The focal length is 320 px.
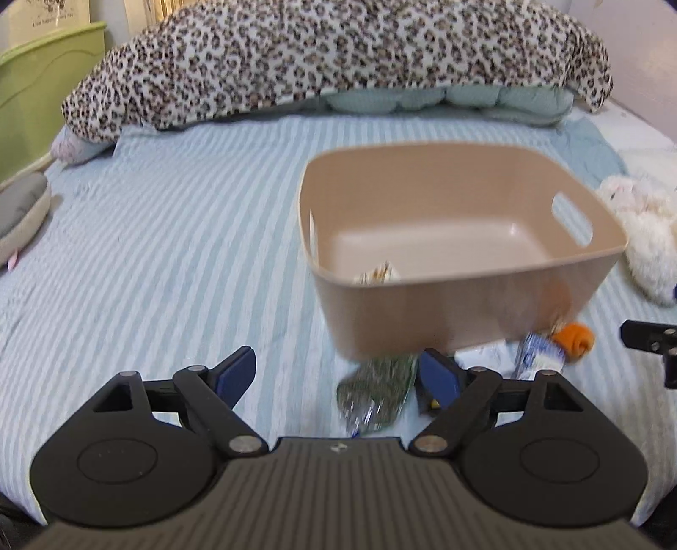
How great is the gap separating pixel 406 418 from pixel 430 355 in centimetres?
12.9

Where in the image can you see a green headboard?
(42, 85)

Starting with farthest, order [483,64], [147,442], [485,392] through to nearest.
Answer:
[483,64] → [485,392] → [147,442]

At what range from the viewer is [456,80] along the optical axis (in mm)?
572

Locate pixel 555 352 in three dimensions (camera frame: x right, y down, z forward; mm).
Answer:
(198, 71, 235)

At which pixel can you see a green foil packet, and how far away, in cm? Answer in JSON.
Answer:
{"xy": [376, 393], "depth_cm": 22.4}

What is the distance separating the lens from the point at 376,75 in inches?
22.91

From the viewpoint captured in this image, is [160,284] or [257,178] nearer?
[160,284]

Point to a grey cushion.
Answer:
(21, 211)

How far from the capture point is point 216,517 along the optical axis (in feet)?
0.125

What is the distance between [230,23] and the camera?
0.522 m

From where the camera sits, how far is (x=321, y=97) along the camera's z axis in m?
0.643

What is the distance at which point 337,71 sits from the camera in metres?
0.581

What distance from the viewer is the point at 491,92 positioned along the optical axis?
61.2 centimetres

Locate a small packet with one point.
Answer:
(378,273)

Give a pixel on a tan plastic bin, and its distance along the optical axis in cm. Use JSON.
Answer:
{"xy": [465, 308], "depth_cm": 21.6}

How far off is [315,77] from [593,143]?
676 mm

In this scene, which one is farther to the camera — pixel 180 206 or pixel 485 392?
pixel 180 206

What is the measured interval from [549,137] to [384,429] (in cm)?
76.6

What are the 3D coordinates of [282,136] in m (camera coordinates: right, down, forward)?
(-0.116, -0.282, 0.591)

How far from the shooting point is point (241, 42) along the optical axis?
1.758ft

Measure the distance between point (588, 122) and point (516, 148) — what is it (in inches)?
21.66
